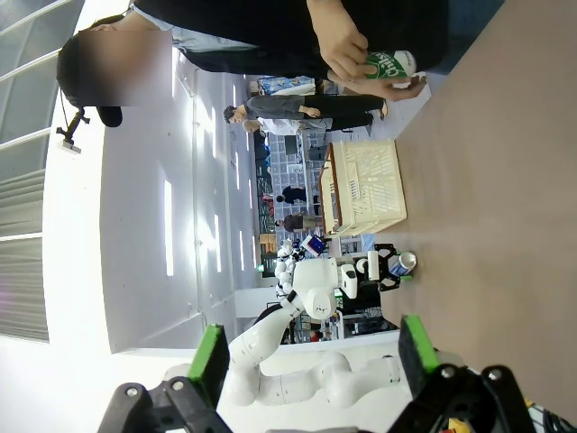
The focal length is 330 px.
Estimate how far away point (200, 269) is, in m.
4.132
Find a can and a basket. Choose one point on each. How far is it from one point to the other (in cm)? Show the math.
Can: pixel (406, 262), depth ≈ 86.1 cm
Basket: pixel (359, 180), depth ≈ 89.8 cm
Difference across the image ≈ 25.9 cm
Depth difference = 89.8 − 86.1 = 3.7 cm
Total distance = √(difference across the image² + depth difference²) = √(25.9² + 3.7²) = 26.2 cm
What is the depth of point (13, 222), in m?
2.274
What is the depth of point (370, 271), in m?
0.830
